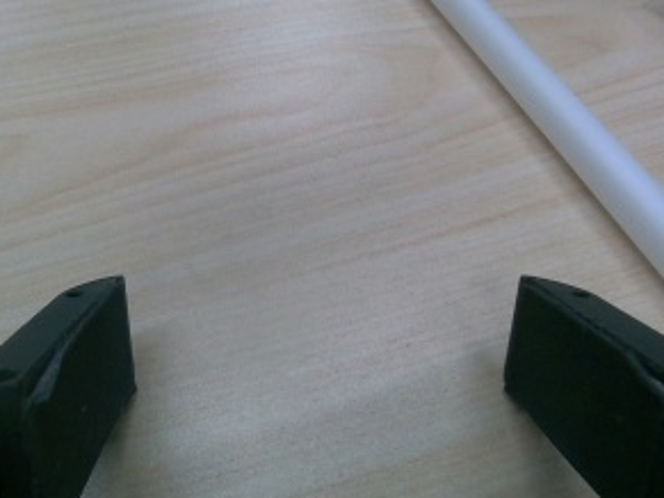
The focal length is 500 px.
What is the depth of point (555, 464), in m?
0.10
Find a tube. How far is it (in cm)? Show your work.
Location: (610, 172)
Endpoints: (592, 192), (632, 158)
Size in pixels = √((632 - 592)² + (192 - 158)²) = 52 px
Physical size ≈ 1.4 cm
Distance = focal length × physical size / size in pixels = 500 × 1.4 / 52 = 13.5 cm
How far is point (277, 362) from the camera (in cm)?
10.8
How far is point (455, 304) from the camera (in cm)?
11.5
